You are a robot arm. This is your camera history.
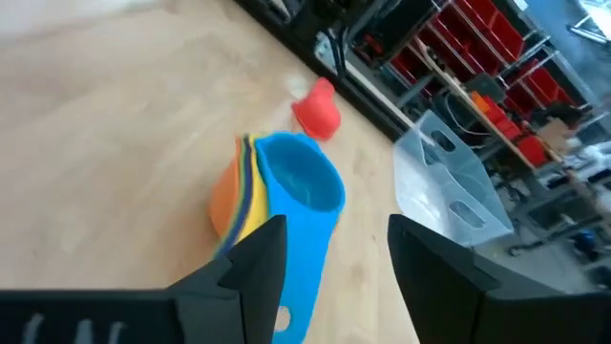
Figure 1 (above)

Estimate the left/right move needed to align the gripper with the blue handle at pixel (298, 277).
About 1.5 centimeters left, I think.

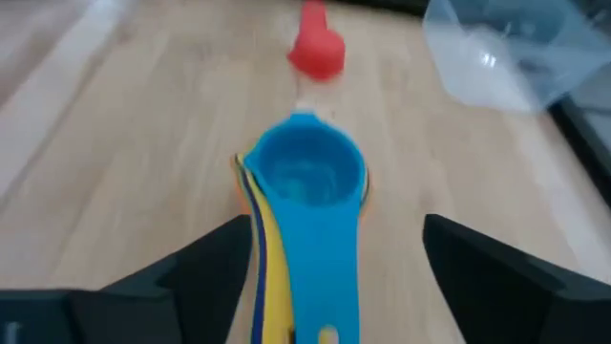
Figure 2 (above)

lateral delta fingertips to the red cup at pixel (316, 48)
Roughly 0.1 centimeters left for the red cup at pixel (316, 48).

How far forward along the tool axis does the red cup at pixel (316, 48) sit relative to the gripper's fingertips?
Around 24.0 centimeters forward.

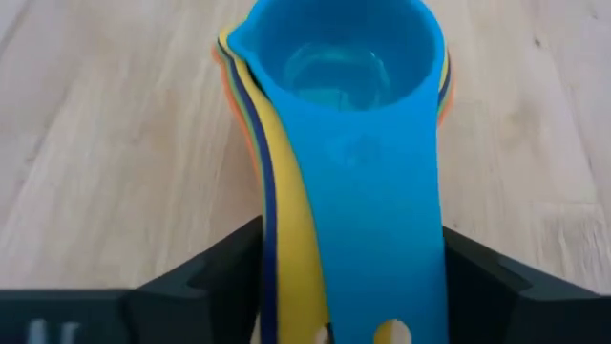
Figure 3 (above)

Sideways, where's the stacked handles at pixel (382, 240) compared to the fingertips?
0.8 centimeters right, roughly.

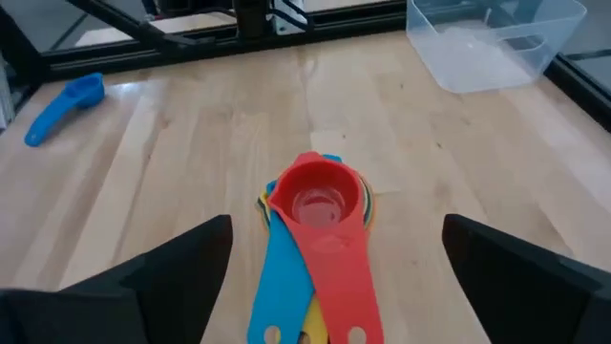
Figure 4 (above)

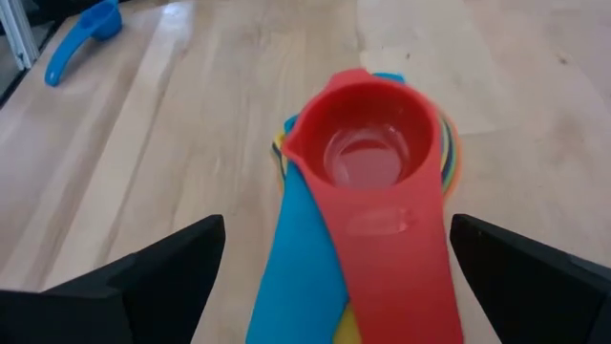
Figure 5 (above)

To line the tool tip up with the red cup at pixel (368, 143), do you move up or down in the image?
Move up in the image.

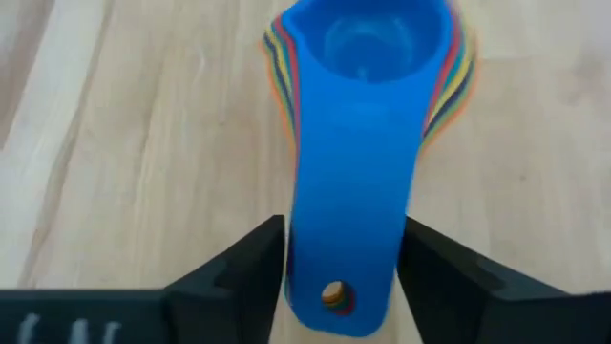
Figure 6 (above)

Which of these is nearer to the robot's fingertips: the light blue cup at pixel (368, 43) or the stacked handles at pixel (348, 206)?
The stacked handles are nearest.

